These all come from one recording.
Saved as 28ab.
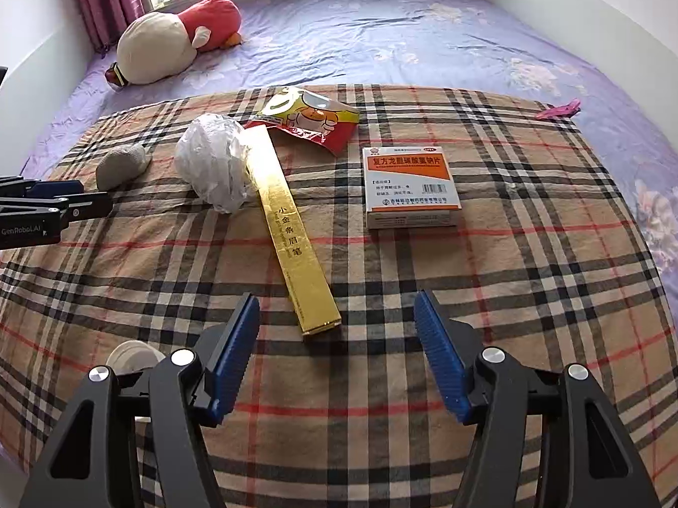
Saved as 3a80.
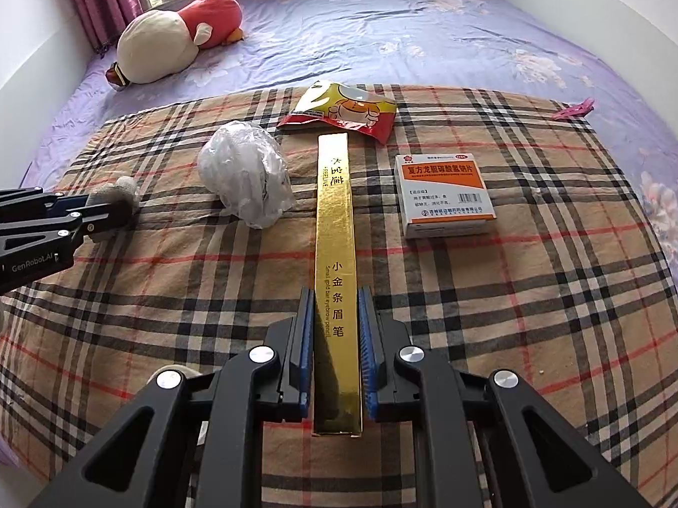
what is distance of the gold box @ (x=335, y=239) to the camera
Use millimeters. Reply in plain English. 132 mm from the camera.
